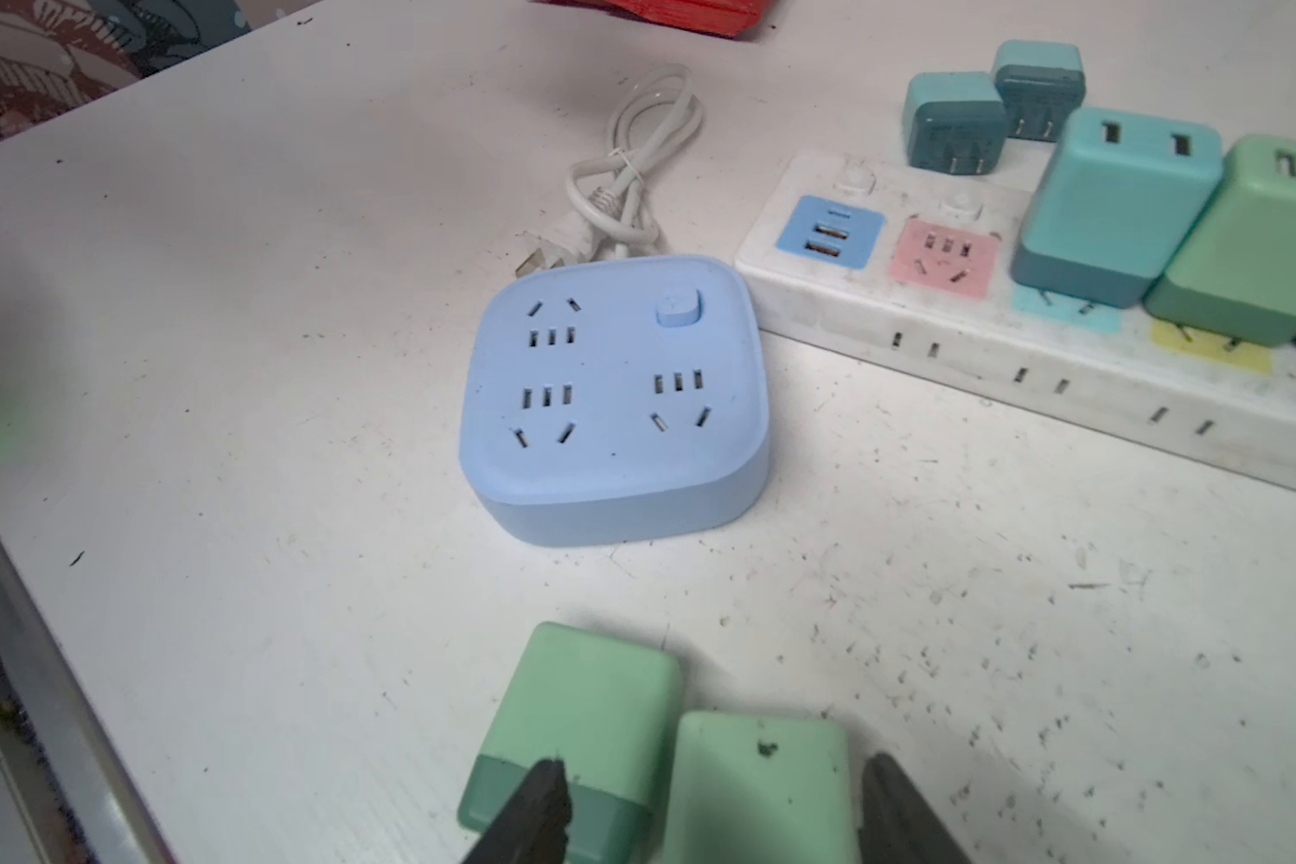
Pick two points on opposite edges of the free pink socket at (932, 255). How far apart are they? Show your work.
Actual span ≈ 3.4 cm
Edges: (897, 247), (993, 269)
Span in the image = √((993 − 897)² + (269 − 247)²) = 98 px
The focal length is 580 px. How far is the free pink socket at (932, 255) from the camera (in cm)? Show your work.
Distance = focal length × actual span / span in the image = 580 × 3.4 / 98 = 20.1 cm
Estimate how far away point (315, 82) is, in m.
0.37
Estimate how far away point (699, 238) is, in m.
0.27
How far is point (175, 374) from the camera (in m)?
0.24
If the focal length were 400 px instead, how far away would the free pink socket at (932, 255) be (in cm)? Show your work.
Distance = focal length × actual span / span in the image = 400 × 3.4 / 98 = 13.9 cm
